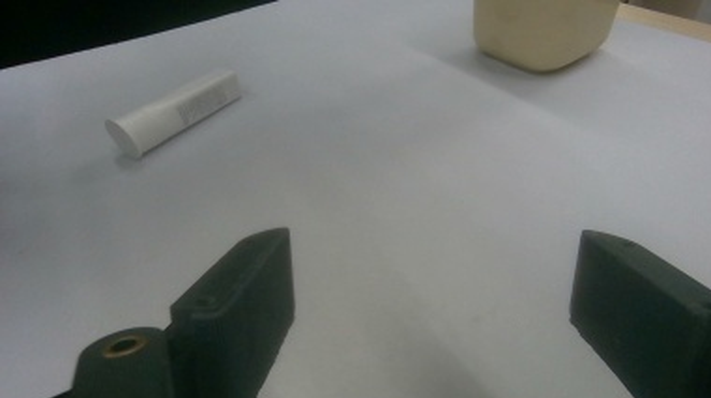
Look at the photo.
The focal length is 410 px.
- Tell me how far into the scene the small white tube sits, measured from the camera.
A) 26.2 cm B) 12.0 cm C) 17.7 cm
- A
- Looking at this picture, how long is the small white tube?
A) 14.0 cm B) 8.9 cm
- B
